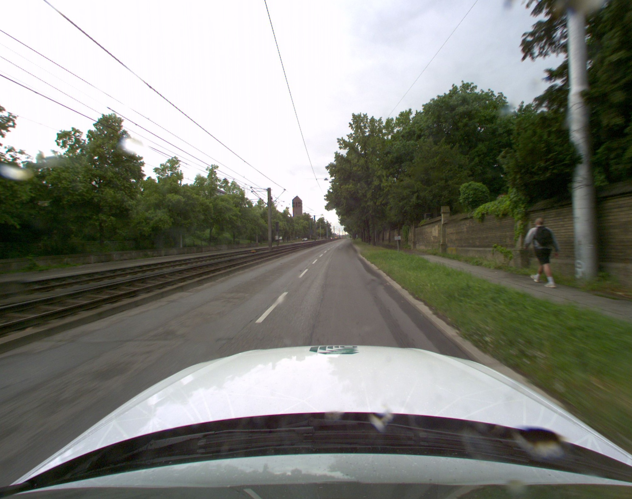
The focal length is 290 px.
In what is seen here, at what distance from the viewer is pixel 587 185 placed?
21.9 feet

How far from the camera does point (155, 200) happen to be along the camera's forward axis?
35.7m

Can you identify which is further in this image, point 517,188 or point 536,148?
point 517,188

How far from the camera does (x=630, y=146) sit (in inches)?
209

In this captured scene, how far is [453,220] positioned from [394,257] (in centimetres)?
450

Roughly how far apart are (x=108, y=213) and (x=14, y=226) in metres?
8.01

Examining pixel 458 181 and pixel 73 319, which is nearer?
pixel 73 319

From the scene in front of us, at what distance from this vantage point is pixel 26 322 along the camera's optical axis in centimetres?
570

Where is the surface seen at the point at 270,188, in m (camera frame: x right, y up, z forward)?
(-5.33, 7.28, 34.88)

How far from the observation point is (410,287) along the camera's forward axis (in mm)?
7473

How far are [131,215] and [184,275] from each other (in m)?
17.4

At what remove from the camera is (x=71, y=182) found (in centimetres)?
2362

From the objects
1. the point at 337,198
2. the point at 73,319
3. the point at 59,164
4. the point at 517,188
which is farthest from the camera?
the point at 337,198

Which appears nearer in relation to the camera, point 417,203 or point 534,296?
point 534,296

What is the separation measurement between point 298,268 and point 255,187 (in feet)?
73.5

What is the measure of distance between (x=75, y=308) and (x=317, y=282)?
6.24 metres

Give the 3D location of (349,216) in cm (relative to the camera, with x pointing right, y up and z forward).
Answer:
(727, 707, 6169)

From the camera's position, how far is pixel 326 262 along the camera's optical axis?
17724 millimetres

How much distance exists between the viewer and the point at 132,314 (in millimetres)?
6217

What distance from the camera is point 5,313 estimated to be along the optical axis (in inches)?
262

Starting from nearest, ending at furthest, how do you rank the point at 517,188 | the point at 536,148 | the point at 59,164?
1. the point at 536,148
2. the point at 517,188
3. the point at 59,164

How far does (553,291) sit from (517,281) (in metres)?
1.44

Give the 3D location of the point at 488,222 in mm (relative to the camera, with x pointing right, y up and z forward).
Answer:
(7718, 1186, 12601)
